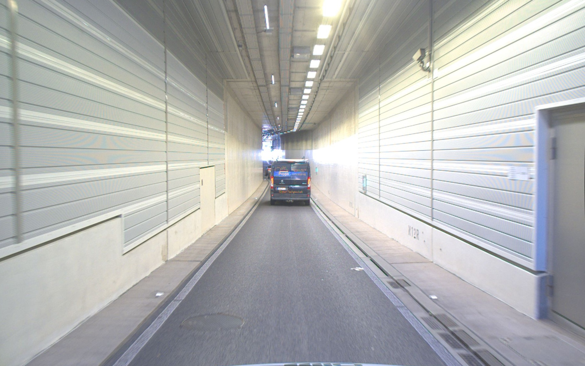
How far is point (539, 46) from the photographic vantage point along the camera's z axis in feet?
17.6

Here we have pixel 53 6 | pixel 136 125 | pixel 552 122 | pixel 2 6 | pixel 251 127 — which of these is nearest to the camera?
pixel 2 6

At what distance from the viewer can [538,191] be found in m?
5.37

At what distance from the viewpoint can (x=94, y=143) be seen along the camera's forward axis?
5.40m

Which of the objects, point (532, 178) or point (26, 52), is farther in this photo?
point (532, 178)

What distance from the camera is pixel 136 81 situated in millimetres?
6961

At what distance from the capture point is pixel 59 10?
4.58 metres

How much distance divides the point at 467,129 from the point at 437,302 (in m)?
2.60

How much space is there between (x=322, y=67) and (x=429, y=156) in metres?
7.62

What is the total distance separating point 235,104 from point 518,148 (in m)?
16.8

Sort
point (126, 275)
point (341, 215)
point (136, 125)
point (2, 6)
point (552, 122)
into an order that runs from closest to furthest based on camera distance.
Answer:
1. point (2, 6)
2. point (552, 122)
3. point (126, 275)
4. point (136, 125)
5. point (341, 215)

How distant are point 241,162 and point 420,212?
15.5 metres

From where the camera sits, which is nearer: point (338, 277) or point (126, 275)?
point (126, 275)

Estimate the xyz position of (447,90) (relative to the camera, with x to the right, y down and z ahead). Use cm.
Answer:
(252, -144, 827)

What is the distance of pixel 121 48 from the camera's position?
6.28 meters

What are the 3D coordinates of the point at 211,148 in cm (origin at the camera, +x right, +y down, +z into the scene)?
(-249, -88, 1436)

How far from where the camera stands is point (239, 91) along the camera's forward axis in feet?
68.4

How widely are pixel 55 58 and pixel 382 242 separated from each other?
874 centimetres

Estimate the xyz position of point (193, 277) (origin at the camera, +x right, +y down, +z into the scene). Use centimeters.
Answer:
(-164, 146, 778)

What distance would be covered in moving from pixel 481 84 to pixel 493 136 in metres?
0.81

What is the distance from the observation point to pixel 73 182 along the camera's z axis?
4826mm

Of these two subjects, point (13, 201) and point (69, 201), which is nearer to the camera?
point (13, 201)

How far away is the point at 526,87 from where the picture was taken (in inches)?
221
